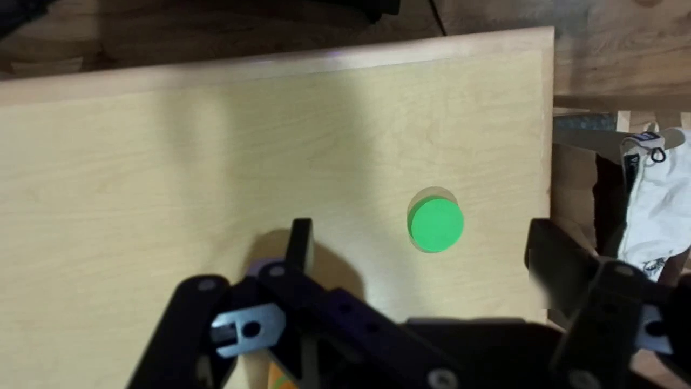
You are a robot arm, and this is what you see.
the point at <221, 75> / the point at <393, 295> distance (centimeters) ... 34.7
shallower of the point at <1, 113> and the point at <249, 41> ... point at <1, 113>
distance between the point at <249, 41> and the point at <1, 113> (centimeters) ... 82.8
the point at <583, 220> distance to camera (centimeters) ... 51.1
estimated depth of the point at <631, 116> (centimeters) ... 90.9
